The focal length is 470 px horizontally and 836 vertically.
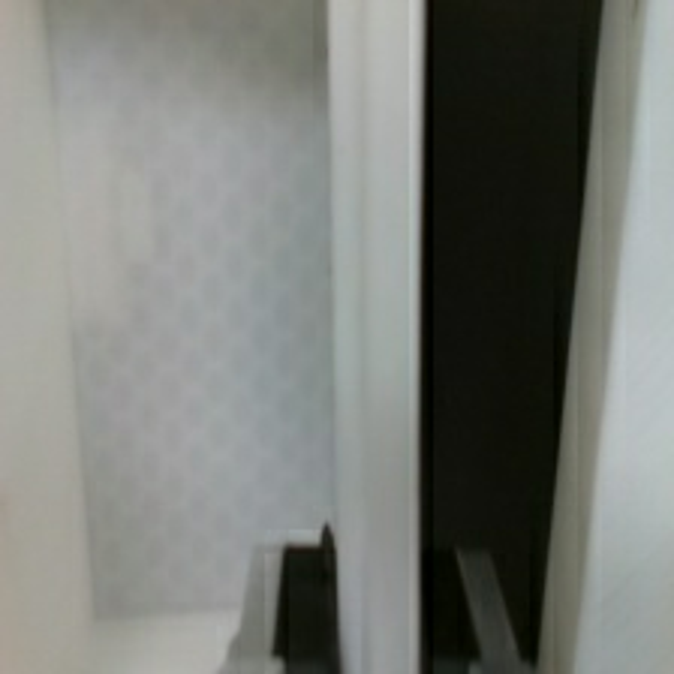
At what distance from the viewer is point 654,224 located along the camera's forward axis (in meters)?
0.080

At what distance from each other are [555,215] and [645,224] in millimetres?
27

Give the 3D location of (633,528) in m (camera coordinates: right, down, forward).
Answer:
(0.054, 0.021, 0.089)

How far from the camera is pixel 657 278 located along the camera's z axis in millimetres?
81

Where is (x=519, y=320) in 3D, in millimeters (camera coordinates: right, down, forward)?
(41, -1, 111)

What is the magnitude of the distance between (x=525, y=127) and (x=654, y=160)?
0.031 meters

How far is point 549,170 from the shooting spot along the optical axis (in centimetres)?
10.6

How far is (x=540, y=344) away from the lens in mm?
111

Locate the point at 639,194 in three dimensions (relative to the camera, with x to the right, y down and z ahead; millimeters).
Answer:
(50, -13, 80)

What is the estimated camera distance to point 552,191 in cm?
10.6

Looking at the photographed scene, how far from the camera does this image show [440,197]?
4.40 inches

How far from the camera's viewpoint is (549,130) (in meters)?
0.105

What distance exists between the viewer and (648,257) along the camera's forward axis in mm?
81

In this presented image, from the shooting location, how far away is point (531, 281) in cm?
10.9
